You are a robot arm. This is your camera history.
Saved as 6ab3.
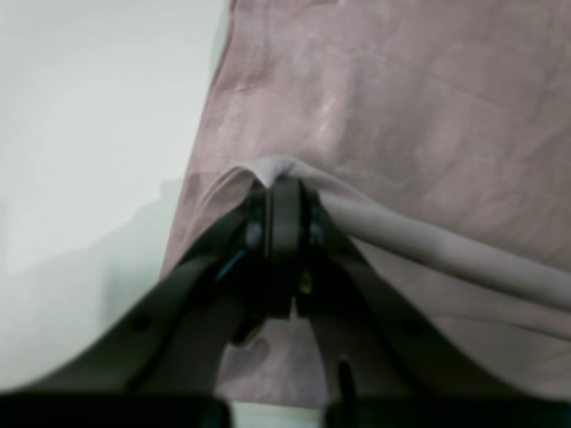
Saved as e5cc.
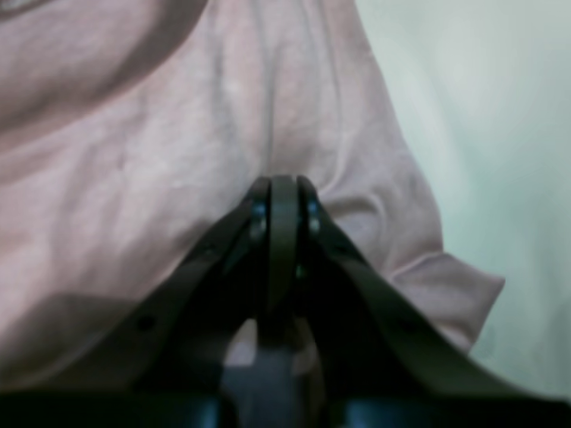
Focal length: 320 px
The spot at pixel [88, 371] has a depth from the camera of 51mm.
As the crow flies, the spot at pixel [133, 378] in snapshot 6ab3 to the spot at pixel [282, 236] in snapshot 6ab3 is 52mm.
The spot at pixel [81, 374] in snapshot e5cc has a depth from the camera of 50mm.
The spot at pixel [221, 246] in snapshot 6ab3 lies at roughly 86mm from the camera.
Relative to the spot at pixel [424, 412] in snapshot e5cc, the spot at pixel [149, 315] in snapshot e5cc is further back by 25mm.
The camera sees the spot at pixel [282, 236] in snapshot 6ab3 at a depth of 93mm.
